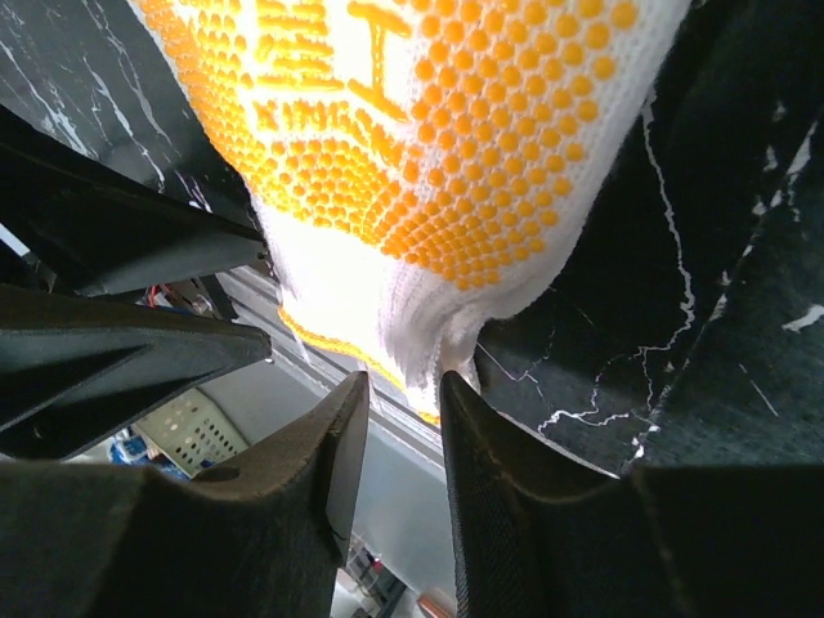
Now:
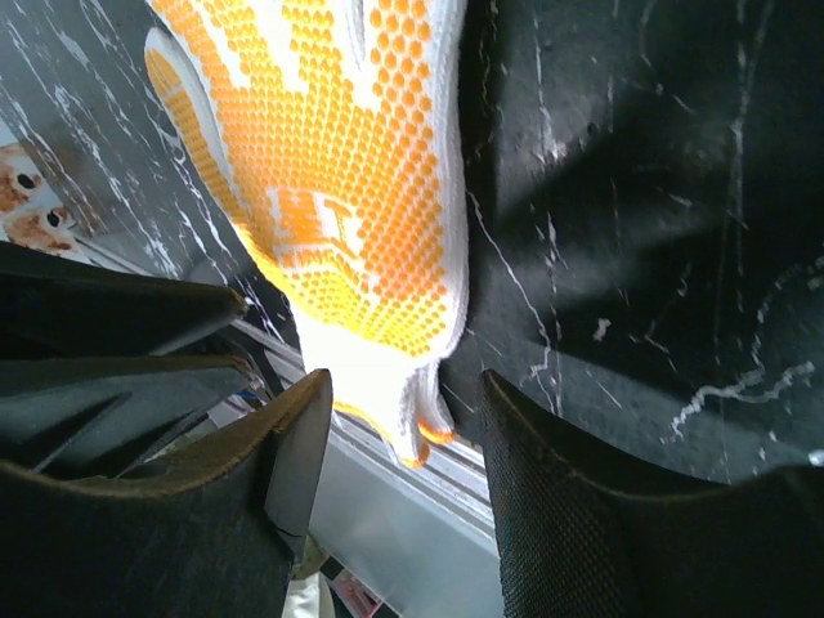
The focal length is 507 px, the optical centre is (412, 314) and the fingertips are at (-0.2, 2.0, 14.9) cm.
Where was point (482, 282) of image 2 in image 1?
[607, 218]
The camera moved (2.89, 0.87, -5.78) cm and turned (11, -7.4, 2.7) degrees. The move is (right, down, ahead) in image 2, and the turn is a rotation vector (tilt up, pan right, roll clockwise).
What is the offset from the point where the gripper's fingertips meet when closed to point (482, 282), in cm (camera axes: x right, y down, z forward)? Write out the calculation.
In image 1: (607, 218)
Lens distortion: small
Corrected for the turn = (607, 218) rotated by (-11, 7.4, -2.7) degrees = (679, 303)
Shift in x = 679 − 482 = 197 px
Pixels from centre = 679 − 412 = 267 px
Depth = (focal length × move right − pixels from centre × move ahead) / shift = (507 × 2.89 − 267 × (-5.78)) / 197 = (1465.23 − (-1543.26)) / 197 = 3008.49 / 197 = 15.3 cm
Right of the camera = (x − centre x) × depth / focal length = (482 − 412) × 15.3 / 507 = 2.1 cm
Down from the camera = (y − centre y) × depth / focal length = (282 − 314) × 15.3 / 507 = -1.0 cm
Offset = (right, down, depth) − fingertips = (2.1, -1.0, 15.3) − (-0.2, 2.0, 14.9) = (2.3, -3.0, 0.4) cm
Would the fingertips close on that exact spot? no
